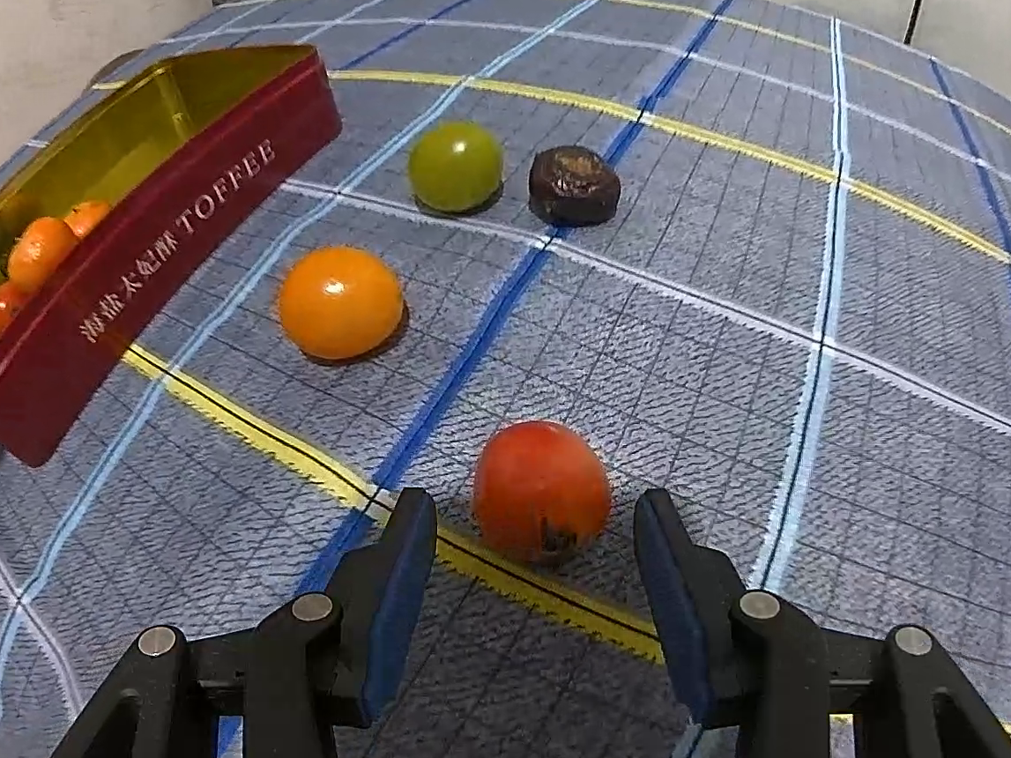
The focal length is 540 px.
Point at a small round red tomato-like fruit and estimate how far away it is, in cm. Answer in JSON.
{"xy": [542, 490], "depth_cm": 11.2}
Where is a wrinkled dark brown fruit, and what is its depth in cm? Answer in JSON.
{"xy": [575, 186], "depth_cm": 18.8}
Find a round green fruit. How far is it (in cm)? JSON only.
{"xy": [456, 167], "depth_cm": 18.9}
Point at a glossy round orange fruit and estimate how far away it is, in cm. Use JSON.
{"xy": [341, 303], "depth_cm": 15.1}
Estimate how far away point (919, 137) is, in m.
0.254
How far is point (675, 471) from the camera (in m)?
0.142
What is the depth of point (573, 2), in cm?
37.9
